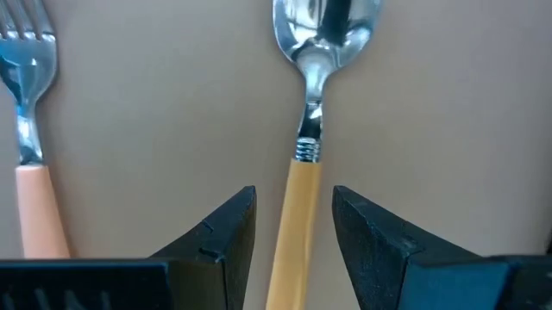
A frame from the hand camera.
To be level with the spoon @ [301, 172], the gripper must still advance 1.7 centimeters.
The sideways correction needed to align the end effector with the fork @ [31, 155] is 11.4 centimeters left.
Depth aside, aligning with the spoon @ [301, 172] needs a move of 0.1 centimeters right and 0.6 centimeters up.
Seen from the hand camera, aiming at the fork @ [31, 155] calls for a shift up.
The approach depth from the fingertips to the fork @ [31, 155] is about 1.5 centimeters.
